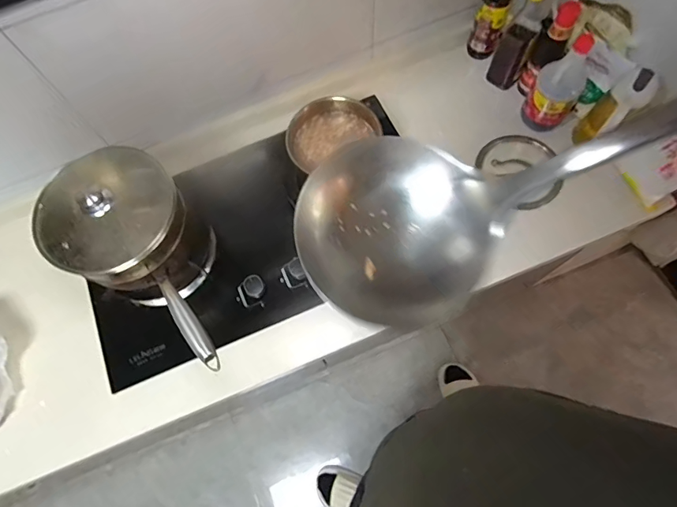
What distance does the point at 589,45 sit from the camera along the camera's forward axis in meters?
0.837

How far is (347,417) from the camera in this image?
1.667 m

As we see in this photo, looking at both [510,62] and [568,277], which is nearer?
[510,62]

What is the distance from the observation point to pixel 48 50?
2.343 feet

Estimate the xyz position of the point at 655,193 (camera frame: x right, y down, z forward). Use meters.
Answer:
(0.642, -0.123, 0.915)

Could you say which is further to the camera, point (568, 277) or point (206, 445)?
point (568, 277)

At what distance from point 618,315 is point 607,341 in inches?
4.51

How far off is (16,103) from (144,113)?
0.726 feet

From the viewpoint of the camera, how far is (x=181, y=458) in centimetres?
160.4

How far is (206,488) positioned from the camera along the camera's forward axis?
1.572m

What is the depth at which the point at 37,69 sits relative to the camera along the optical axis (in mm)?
719

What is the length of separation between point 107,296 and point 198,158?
1.194 ft

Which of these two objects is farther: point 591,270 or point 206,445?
point 591,270

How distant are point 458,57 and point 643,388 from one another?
55.66 inches

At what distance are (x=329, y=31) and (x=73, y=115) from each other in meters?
0.543

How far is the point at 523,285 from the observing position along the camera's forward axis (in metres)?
1.824

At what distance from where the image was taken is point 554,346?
5.785ft

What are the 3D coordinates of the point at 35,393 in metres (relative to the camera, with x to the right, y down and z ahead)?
(-0.619, 0.285, 0.882)

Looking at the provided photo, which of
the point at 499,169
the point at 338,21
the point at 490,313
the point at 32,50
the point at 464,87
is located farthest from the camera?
the point at 490,313

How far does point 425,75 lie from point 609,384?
1.380 meters

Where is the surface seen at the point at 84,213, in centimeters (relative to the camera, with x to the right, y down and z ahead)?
(-41.6, -6.6, 69.8)

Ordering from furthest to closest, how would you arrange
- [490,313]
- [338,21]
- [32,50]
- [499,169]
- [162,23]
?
[490,313] → [499,169] → [338,21] → [162,23] → [32,50]

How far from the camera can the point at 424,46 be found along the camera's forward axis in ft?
3.329
